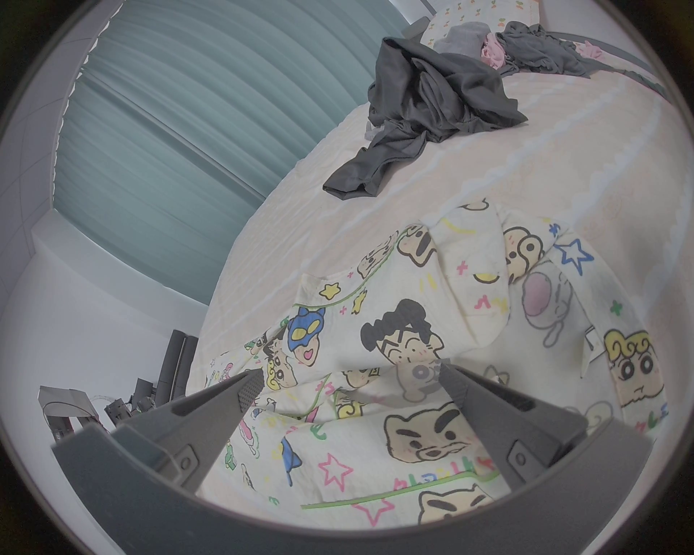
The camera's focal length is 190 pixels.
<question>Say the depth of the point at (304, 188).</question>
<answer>51.6 cm</answer>
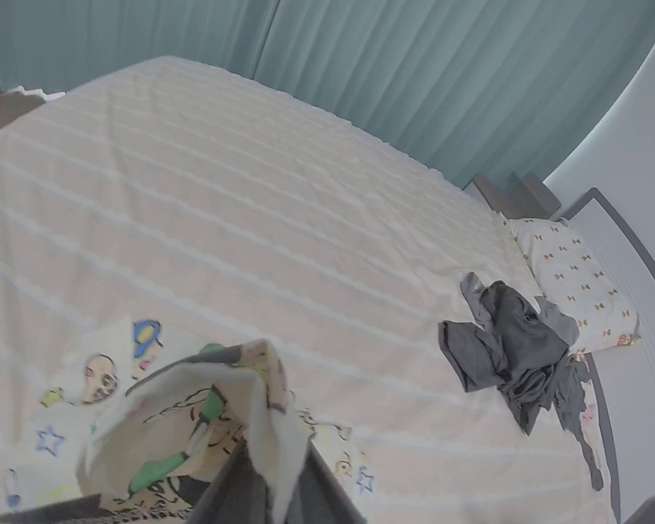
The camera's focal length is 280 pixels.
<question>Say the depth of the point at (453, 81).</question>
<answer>114.1 cm</answer>
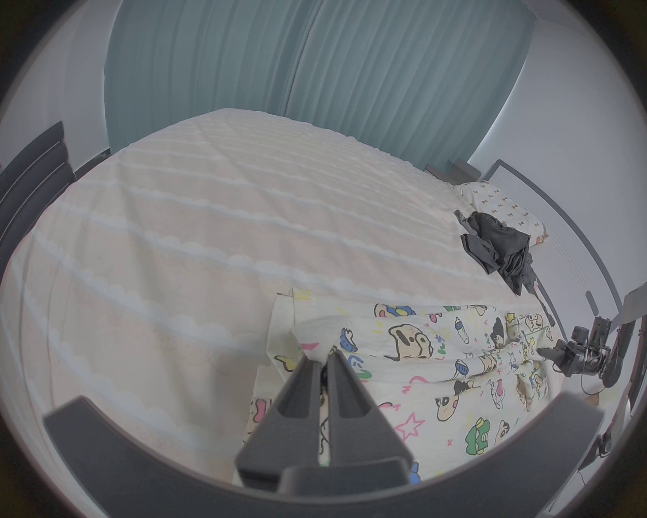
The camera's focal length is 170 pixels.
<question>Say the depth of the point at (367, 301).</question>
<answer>18.4 cm</answer>
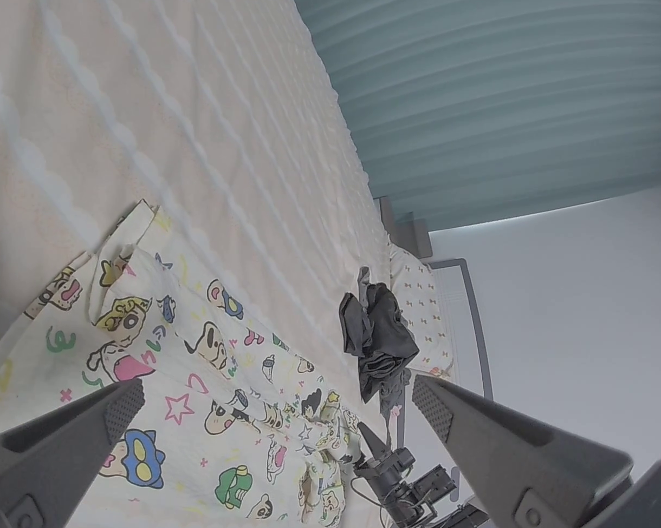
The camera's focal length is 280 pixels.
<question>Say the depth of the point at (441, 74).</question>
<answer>118.0 cm</answer>
